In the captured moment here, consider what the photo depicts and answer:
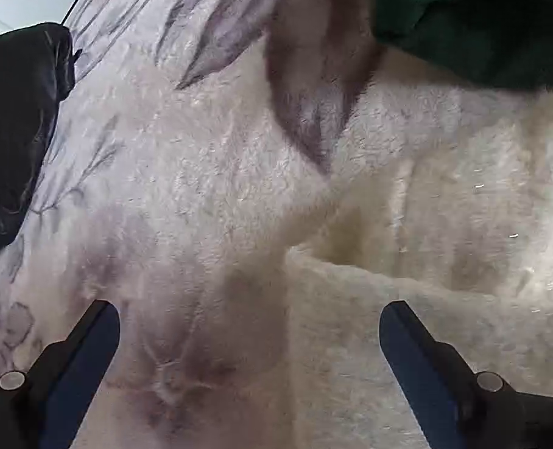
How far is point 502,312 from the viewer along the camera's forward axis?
0.13 m

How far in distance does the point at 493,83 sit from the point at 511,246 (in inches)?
3.40

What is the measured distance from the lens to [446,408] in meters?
0.07

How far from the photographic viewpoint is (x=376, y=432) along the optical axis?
13.2cm

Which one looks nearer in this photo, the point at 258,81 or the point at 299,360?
the point at 299,360

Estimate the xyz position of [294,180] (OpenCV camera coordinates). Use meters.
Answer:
(0.011, -0.026, 0.224)

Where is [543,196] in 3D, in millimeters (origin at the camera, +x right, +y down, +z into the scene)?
(119, -10, 134)

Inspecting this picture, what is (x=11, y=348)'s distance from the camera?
1.133ft

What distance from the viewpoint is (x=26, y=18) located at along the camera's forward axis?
3.156ft

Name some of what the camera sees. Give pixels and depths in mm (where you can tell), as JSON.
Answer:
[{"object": "black garment", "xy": [12, 129], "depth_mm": 424}, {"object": "flowered blanket", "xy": [183, 165], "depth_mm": 281}, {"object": "cream sweater", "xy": [517, 366]}]

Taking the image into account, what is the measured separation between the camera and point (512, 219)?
0.14 metres

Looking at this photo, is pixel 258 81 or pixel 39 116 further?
pixel 39 116

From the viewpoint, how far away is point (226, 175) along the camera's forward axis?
25.4cm

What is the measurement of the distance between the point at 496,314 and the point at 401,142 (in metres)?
0.10

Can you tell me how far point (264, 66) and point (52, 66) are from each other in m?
0.38

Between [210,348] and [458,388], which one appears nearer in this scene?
[458,388]

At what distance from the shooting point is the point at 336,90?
0.740 feet

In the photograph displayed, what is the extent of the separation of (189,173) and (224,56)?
110 millimetres
